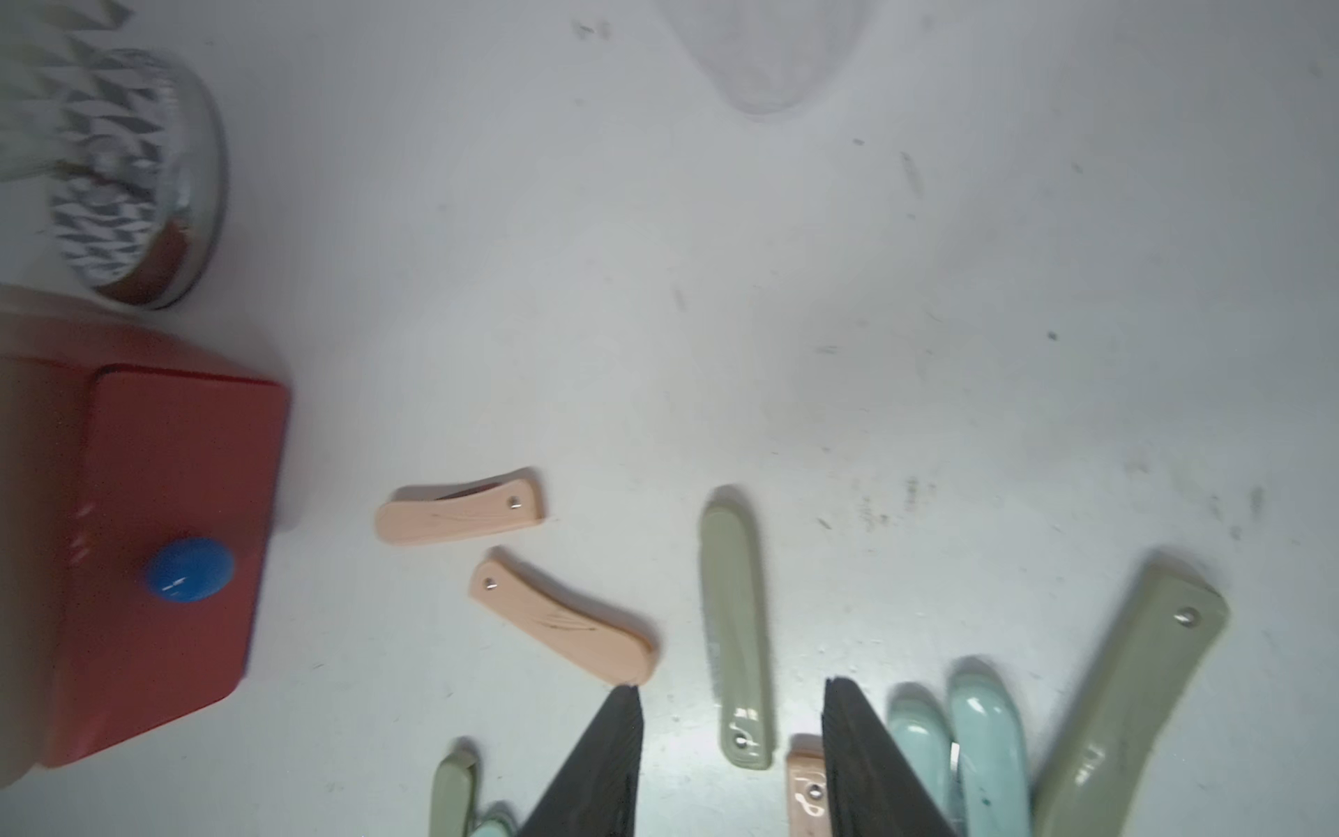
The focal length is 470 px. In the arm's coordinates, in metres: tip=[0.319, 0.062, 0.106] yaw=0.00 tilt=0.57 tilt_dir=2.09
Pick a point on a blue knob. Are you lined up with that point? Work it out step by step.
Blue knob: pixel (192, 565)
Spot straight below the gripper: (776, 571)
Gap right in the image ~ -0.280 m
Gap up in the image ~ -0.009 m
Image right, in the arm's axes = (cos(yaw), sin(yaw)) = (cos(0.00), sin(0.00)) = (1.000, 0.000)
Image up, in the arm's axes = (-sin(yaw), cos(yaw)) = (0.000, 1.000)
Move = gap right * image right + gap up * image up = -0.280 * (1.000, 0.000) + (-0.009) * (0.000, 1.000) = (-0.280, -0.009) m
Goal = tip + move = (0.319, 0.062) + (-0.280, -0.009) = (0.039, 0.053) m
Distance to move = sqrt((-0.280)**2 + (-0.009)**2) = 0.280 m
Lined up (within 0.02 m)? 0.280 >= 0.02, so no
